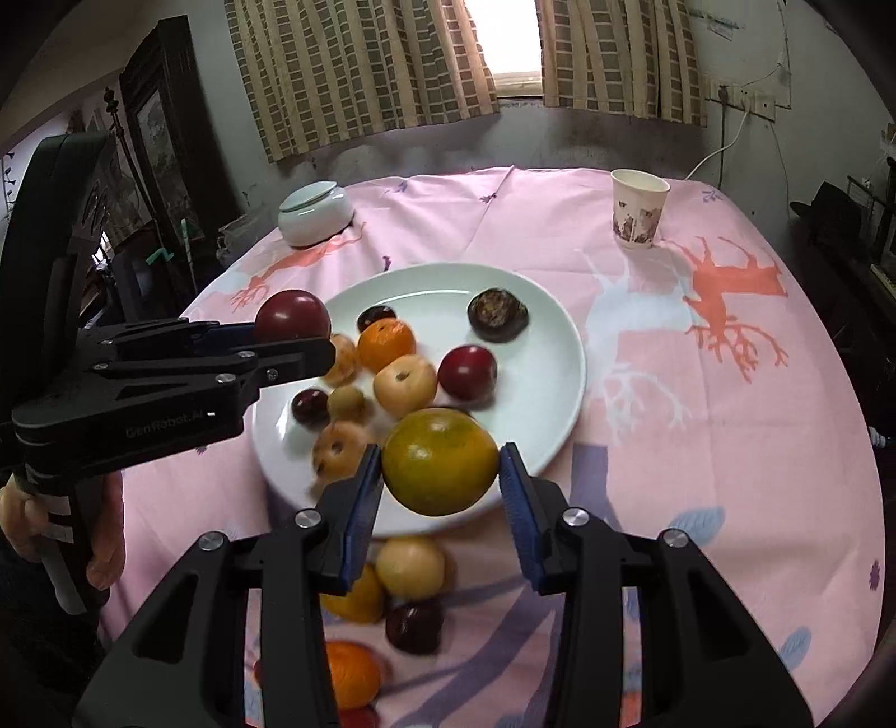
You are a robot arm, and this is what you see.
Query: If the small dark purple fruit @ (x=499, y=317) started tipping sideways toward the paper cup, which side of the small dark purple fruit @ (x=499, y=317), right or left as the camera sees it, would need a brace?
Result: right
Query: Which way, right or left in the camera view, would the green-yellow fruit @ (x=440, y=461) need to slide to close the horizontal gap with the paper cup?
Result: right
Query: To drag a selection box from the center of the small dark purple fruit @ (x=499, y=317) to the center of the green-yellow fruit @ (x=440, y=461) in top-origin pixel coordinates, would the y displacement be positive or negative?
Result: positive
